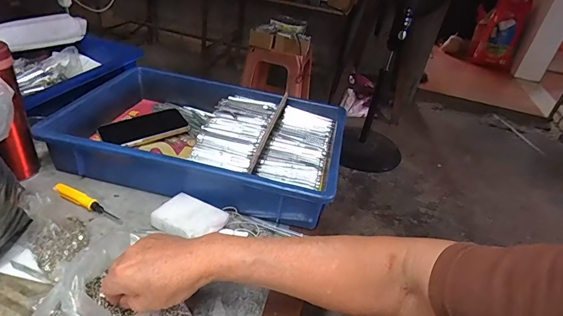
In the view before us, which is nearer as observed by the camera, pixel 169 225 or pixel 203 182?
pixel 169 225

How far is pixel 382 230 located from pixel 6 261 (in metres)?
1.252

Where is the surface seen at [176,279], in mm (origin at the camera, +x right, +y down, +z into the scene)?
(-94, 109, 326)

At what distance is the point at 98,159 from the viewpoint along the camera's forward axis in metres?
0.503

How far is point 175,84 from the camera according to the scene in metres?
0.716

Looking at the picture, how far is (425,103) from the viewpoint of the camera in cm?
232.1

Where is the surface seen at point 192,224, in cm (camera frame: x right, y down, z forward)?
(-11.1, 8.4, 45.5)

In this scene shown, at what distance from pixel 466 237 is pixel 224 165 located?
128.2cm

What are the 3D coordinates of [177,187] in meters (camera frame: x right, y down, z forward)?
(-0.147, 0.042, 0.513)

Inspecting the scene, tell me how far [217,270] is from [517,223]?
1.599 m

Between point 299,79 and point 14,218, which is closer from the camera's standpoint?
point 14,218

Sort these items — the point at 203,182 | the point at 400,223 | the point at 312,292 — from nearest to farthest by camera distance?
the point at 312,292, the point at 203,182, the point at 400,223

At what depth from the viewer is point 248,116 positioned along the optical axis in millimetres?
641

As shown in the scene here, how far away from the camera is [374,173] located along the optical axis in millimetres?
1707

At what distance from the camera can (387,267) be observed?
0.314 m

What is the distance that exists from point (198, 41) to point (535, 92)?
7.244 ft

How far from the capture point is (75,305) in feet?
1.025

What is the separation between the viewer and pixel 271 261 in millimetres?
331

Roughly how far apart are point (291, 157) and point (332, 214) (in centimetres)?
98.7

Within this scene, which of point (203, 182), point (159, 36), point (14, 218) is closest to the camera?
point (14, 218)

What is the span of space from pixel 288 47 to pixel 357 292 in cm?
141.7

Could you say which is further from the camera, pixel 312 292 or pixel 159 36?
pixel 159 36

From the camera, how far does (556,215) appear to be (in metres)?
1.575
